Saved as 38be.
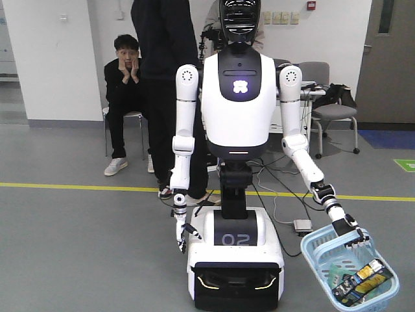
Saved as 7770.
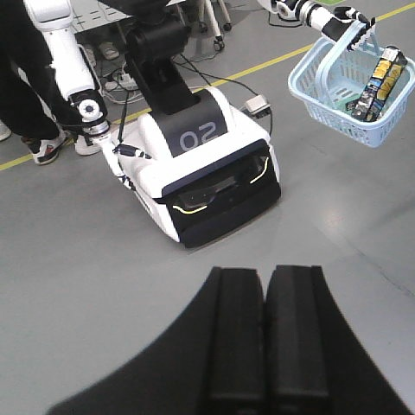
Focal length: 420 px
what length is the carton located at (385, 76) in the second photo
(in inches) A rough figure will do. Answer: 7
